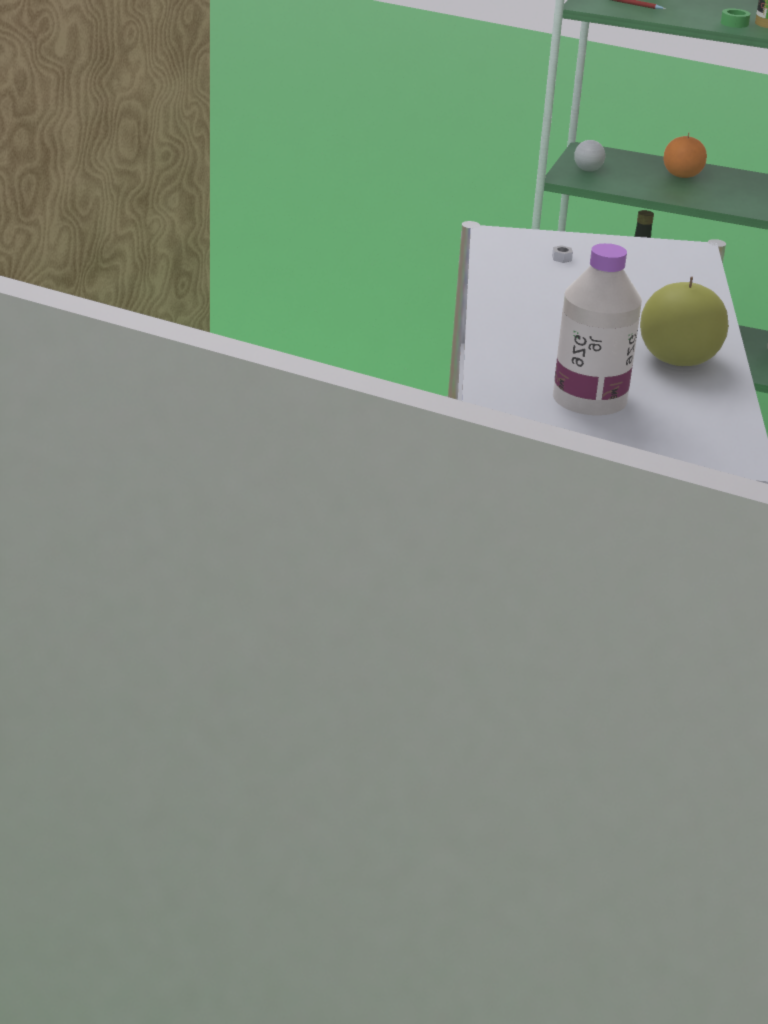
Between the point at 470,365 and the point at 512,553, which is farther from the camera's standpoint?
the point at 470,365

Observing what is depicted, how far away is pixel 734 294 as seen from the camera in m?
4.32

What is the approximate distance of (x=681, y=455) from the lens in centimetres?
145.1

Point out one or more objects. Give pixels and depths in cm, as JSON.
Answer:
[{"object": "bottle", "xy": [598, 336], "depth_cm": 146.4}]

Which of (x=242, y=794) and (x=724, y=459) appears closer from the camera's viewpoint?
(x=242, y=794)

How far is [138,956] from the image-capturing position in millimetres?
1304

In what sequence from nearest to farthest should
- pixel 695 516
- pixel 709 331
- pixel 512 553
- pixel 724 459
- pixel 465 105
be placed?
pixel 695 516 → pixel 512 553 → pixel 724 459 → pixel 709 331 → pixel 465 105

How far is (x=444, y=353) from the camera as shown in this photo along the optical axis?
395.1 cm

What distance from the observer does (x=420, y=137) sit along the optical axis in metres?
5.16

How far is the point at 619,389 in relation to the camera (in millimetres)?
1497

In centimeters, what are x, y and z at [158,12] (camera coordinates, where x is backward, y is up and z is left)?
(-193.1, 55.6, 25.1)

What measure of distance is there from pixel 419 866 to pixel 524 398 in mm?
525

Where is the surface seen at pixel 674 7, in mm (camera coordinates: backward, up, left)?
(-3010, 876, -504)

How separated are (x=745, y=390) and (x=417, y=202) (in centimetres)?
325.7

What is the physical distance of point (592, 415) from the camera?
150.3cm

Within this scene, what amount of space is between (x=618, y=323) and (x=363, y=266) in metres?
2.93

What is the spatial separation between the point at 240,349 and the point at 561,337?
0.54 meters

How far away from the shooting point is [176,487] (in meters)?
1.07
